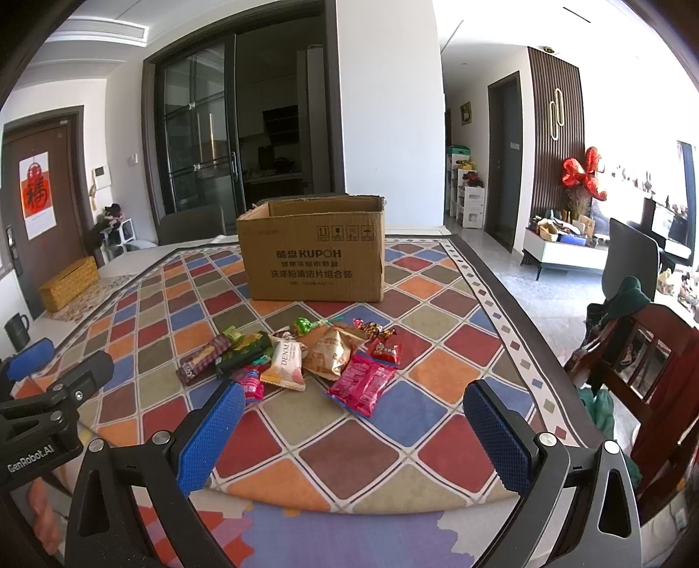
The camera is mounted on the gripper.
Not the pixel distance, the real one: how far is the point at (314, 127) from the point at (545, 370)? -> 1.79 metres
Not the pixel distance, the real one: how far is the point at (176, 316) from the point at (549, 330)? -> 1.95 metres
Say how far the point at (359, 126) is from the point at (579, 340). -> 1.94 metres
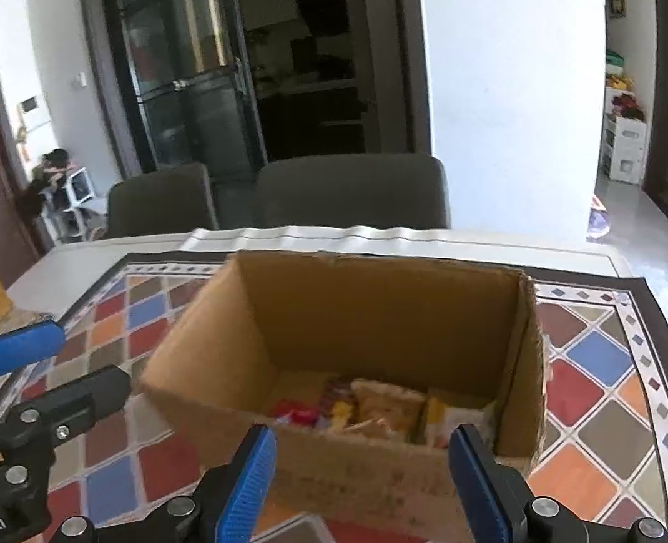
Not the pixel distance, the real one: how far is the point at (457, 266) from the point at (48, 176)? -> 2.29 metres
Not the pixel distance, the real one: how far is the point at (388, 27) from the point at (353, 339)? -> 1.34 metres
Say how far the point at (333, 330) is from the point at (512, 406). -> 0.16 metres
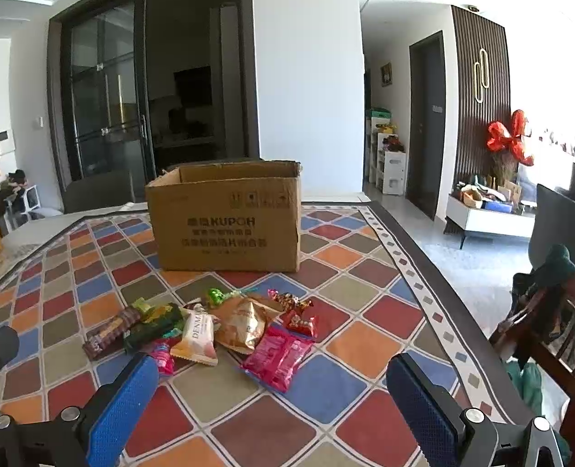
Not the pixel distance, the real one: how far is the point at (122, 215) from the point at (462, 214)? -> 2.40 metres
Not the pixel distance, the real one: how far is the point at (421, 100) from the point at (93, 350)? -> 3.82 metres
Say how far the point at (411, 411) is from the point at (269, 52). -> 1.66 metres
